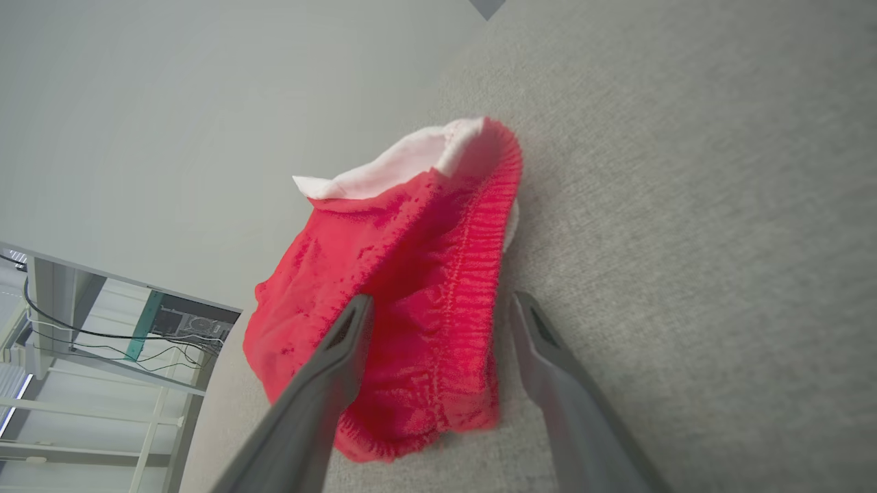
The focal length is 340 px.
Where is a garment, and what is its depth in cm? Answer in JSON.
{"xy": [397, 242], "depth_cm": 11.1}
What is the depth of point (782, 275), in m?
0.06
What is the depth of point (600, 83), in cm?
10.9
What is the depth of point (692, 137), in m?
0.08
